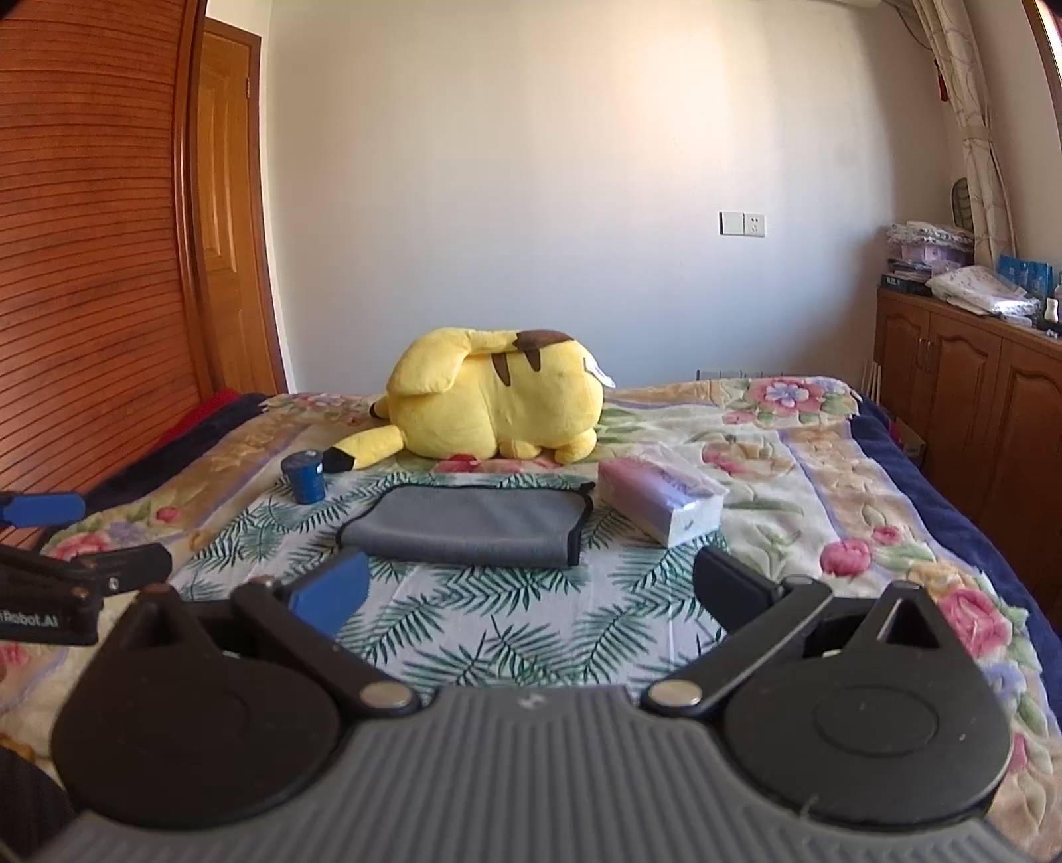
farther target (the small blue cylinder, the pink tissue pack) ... The small blue cylinder.
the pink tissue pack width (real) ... 10.3 cm.
